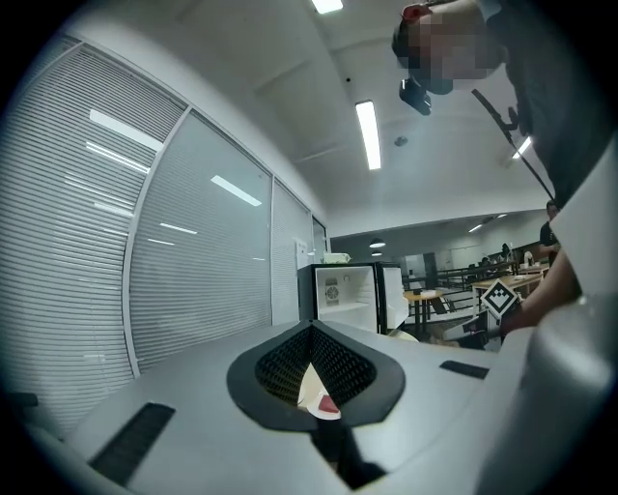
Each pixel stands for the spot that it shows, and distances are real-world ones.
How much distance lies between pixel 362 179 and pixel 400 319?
3.414m

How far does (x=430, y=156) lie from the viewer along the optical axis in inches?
91.47

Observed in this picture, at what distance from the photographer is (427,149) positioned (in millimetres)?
2177

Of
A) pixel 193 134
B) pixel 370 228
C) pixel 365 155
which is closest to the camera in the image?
pixel 193 134

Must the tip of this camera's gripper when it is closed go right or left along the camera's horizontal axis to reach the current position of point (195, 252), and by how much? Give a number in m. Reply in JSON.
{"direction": "left", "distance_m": 0.710}

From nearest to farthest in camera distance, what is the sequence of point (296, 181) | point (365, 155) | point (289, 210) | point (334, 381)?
point (334, 381)
point (289, 210)
point (296, 181)
point (365, 155)

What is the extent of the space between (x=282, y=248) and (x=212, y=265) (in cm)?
85.3

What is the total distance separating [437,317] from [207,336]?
12.235ft

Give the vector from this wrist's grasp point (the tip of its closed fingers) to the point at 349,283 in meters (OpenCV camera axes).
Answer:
(0.291, 0.195, 0.927)

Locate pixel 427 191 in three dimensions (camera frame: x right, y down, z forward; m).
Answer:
(2.689, -1.316, 2.645)

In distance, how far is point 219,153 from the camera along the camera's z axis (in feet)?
3.216

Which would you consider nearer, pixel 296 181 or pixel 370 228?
pixel 296 181

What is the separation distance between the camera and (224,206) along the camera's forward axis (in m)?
1.021

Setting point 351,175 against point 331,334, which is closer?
point 331,334

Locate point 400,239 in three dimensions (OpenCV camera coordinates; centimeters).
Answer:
(225.5, -26.4, 324.4)

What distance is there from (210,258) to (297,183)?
1.906 metres

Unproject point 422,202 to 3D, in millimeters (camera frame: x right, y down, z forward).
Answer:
(2539, -1058, 2690)

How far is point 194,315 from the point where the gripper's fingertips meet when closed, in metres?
0.967

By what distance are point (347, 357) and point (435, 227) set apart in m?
4.251

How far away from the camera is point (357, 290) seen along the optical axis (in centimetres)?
98.8

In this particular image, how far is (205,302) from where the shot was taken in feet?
2.571

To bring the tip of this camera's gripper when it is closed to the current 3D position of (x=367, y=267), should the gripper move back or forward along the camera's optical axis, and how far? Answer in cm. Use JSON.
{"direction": "forward", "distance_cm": 76.4}

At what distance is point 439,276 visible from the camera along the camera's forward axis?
2662 millimetres

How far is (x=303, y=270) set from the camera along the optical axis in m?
0.897

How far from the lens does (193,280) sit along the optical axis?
742 millimetres

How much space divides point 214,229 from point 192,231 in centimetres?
16.8

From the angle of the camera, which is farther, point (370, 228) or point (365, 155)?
point (370, 228)
